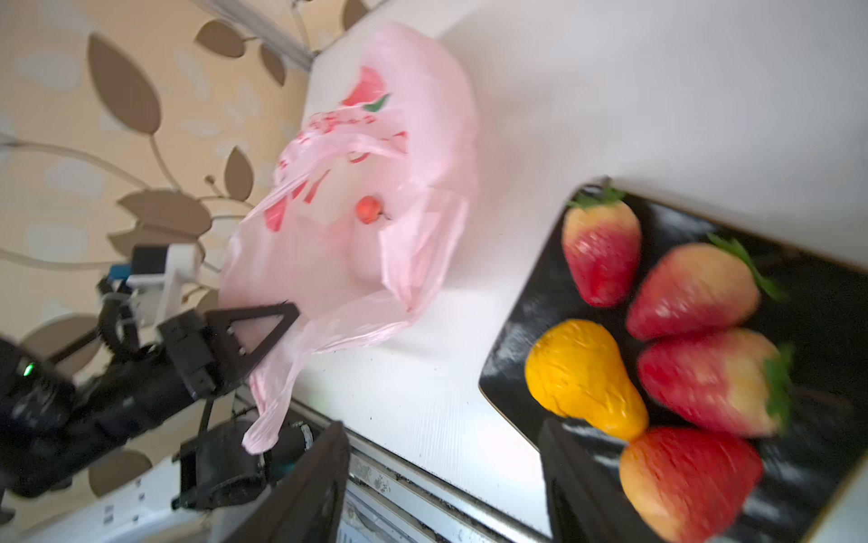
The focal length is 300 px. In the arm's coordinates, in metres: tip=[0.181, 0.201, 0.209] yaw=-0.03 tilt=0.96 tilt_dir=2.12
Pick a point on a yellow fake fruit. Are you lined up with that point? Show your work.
Yellow fake fruit: pixel (577, 378)
Where the gripper would land, going straight down: (568, 396)
Gap right in the image ~ 0.008 m
Gap up in the image ~ 0.011 m
Image right, in the arm's axes = (cos(yaw), sin(yaw)) = (cos(-0.03), sin(-0.03)) = (1.000, -0.030)
Image up, in the arm's axes = (-sin(yaw), cos(yaw)) = (0.030, 1.000)
Move = gap right * image right + gap up * image up = 0.008 * (1.000, -0.030) + 0.011 * (0.030, 1.000) = (0.008, 0.011) m
Target = tip + move = (0.181, 0.201) + (0.008, 0.011) = (0.189, 0.212) m
Distance to move = sqrt(0.008**2 + 0.011**2) = 0.014 m
Lined up (within 0.02 m)? 0.014 < 0.02, so yes
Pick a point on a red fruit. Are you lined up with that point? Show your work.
Red fruit: pixel (691, 473)
Where the gripper would land, going straight down: (568, 396)
Gap right in the image ~ 0.057 m
Gap up in the image ~ -0.034 m
Image right, in the arm's axes = (cos(yaw), sin(yaw)) = (cos(-0.03), sin(-0.03)) = (1.000, -0.030)
Image up, in the arm's axes = (-sin(yaw), cos(yaw)) = (0.030, 1.000)
Move = gap right * image right + gap up * image up = 0.057 * (1.000, -0.030) + (-0.034) * (0.030, 1.000) = (0.056, -0.036) m
Target = tip + move = (0.181, 0.201) + (0.056, -0.036) = (0.237, 0.165) m
Distance to move = sqrt(0.056**2 + (-0.036)**2) = 0.067 m
Lined up (within 0.02 m)? 0.067 >= 0.02, so no
